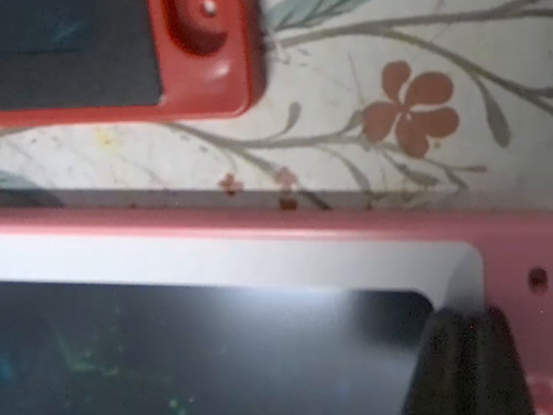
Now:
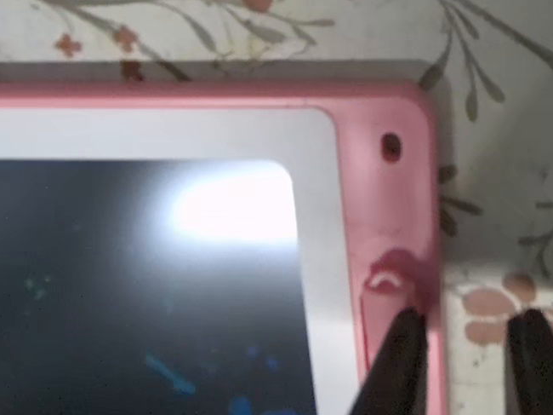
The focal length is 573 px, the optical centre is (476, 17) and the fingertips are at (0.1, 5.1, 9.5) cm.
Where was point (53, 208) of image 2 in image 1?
[201, 331]
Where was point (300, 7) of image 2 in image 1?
[455, 153]
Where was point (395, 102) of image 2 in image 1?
[544, 237]
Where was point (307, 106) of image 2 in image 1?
[455, 240]
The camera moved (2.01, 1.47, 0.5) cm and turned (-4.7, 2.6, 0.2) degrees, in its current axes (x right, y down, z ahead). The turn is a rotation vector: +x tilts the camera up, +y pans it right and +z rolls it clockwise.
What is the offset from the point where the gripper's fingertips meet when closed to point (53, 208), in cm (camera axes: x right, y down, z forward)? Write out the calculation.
Same point in image 1: (201, 331)
Lens distortion: small
Corrected for the turn = (201, 331) rotated by (4.7, -2.6, -0.2) degrees = (181, 280)
Disparity in x = 181 − 53 = 128 px
Pixels from centre = 181 − 476 = -295 px
Depth = (focal length × move right − pixels from centre × move ahead) ÷ disparity = (573 × 2.01 − (-295) × 0.5) ÷ 128 = (1151.73 − (-147.5)) ÷ 128 = 1299.23 ÷ 128 = 10.2 cm
Right of the camera ≈ -7.5 cm
Down from the camera ≈ 3.2 cm
From the fingertips = (right, down, depth) − fingertips = (-7.5, 3.2, 10.2) − (0.1, 5.1, 9.5) = (-7.6, -1.9, 0.7) cm
Would the fingertips close on that exact spot? no
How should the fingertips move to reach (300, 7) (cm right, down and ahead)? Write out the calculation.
Same point in image 1: (455, 153)
Lens distortion: small
Corrected for the turn = (455, 153) rotated by (4.7, -2.6, -0.2) degrees = (430, 105)
Disparity in x = 430 − 300 = 130 px
Pixels from centre = 430 − 476 = -46 px
Depth = (focal length × move right − pixels from centre × move ahead) ÷ disparity = (573 × 2.01 − (-46) × 0.5) ÷ 130 = (1151.73 − (-23)) ÷ 130 = 1174.73 ÷ 130 = 9.0 cm
Right of the camera = (x − centre x) × depth ÷ focal length = (300 − 476) × 9.0 ÷ 573 = -2.8 cm
Down from the camera = (y − centre y) × depth ÷ focal length = (7 − 17) × 9.0 ÷ 573 = -0.2 cm
From the fingertips = (right, down, depth) − fingertips = (-2.8, -0.2, 9.0) − (0.1, 5.1, 9.5) = (-2.9, -5.3, -0.5) cm
Would the fingertips close on that exact spot? no
